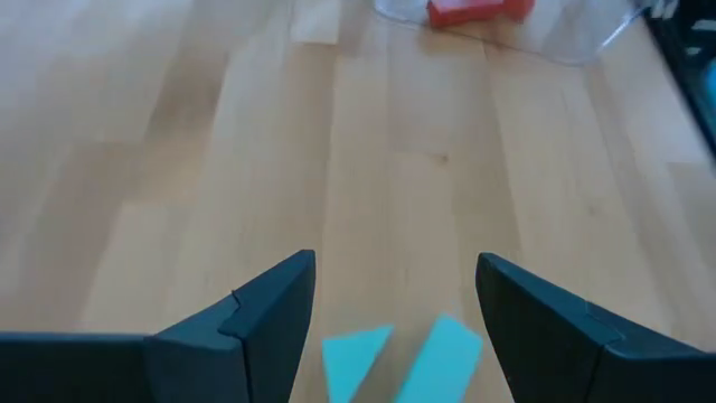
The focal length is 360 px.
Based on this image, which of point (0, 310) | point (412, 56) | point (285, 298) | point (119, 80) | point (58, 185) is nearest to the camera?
point (285, 298)

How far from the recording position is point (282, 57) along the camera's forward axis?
322mm

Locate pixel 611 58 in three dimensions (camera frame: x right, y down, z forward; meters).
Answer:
(0.257, -0.150, 0.368)

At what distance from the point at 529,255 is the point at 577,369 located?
220 mm

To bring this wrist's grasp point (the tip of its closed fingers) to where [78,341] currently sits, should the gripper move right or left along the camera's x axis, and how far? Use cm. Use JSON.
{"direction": "left", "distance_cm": 3.8}

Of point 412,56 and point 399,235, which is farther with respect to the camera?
point 412,56

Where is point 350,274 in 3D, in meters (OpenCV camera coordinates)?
(-0.007, 0.047, 0.243)

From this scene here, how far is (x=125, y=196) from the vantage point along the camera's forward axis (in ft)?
0.820

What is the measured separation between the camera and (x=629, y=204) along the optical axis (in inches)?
11.54

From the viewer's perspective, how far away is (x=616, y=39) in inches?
15.08

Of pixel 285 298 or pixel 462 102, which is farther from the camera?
pixel 462 102

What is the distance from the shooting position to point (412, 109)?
313mm

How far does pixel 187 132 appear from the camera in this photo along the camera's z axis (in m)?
0.278

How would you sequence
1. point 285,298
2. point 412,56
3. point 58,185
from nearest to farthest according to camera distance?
point 285,298, point 58,185, point 412,56

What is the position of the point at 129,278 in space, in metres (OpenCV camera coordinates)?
(-0.147, 0.046, 0.226)

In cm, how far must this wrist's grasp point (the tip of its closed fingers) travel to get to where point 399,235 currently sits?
15.1

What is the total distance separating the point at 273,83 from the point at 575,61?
299 millimetres

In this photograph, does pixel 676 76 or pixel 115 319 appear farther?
pixel 676 76

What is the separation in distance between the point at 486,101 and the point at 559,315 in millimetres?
293

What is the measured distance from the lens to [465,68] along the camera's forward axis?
0.341 m

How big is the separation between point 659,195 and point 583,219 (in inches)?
3.18

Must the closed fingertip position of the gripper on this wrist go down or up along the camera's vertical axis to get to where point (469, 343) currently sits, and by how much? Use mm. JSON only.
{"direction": "down", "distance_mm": 66}

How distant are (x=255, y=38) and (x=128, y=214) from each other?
0.189 m

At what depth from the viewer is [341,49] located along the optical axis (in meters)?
0.333

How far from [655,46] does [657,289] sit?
27.9 centimetres

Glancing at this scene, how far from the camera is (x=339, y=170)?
27.8 cm

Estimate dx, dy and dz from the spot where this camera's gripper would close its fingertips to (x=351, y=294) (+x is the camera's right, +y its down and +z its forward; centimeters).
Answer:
(-1.6, 4.0, 12.7)
